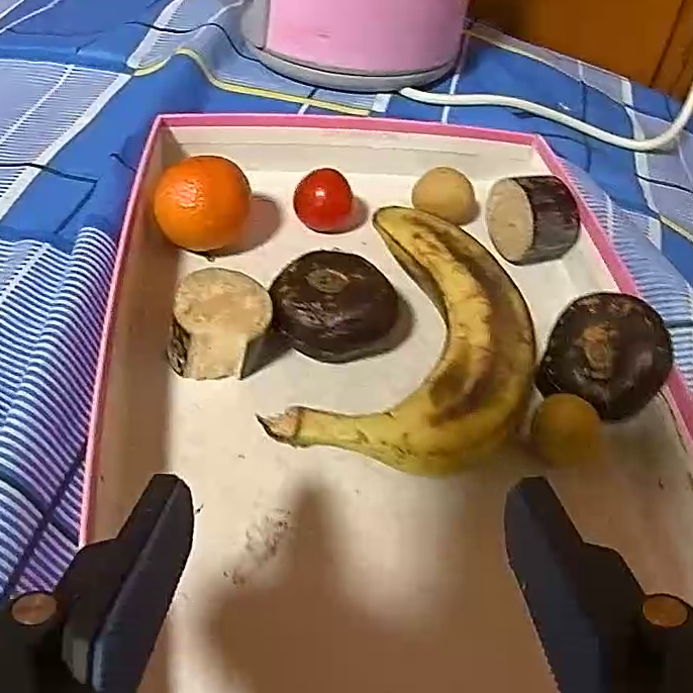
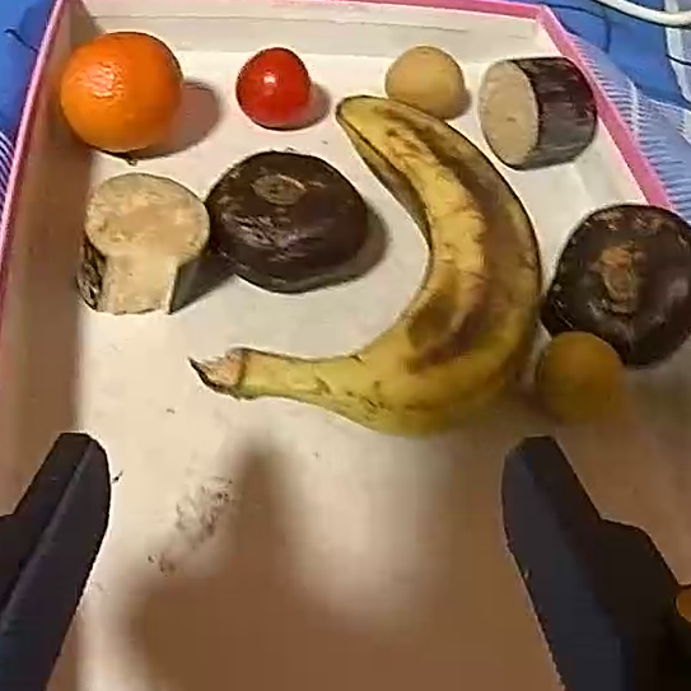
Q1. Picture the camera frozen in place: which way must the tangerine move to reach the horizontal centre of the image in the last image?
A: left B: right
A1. B

